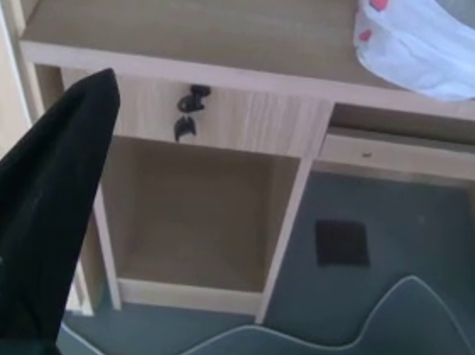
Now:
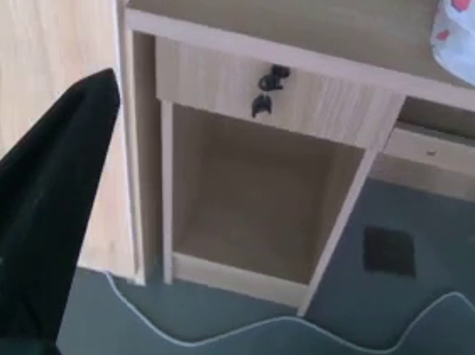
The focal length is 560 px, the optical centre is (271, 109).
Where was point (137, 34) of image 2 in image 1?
[39, 67]
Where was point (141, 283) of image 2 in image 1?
[88, 313]
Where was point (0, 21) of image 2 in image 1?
out of view
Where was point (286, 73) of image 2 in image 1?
[206, 92]
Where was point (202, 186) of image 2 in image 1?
[142, 204]
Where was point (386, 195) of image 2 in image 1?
[332, 186]
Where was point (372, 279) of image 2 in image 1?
[326, 274]
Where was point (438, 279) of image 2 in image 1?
[393, 265]
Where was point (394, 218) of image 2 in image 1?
[344, 210]
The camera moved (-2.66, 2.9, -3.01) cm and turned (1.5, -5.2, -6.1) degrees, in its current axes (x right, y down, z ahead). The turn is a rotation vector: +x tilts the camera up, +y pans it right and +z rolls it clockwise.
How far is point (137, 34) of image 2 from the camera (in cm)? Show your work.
Match in image 1: (39, 67)
Lens distortion: small
With the camera's turn undone = (39, 67) rotated by (-1.5, 5.2, 6.1) degrees = (102, 62)
Shift in x = 102 - 137 = -35 px
Pixels from centre = 102 - 271 = -169 px
Depth = (focal length · move right - pixels from centre · move ahead) / shift = (560 · (-2.66) - (-169) · (-3.01)) / (-35) = (-1489.6 - 508.69) / (-35) = -1998.29 / (-35) = 57.1 cm
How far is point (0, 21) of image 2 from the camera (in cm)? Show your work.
Match in image 1: out of view, so can't triangulate
Estimated depth ≈ 55.7 cm
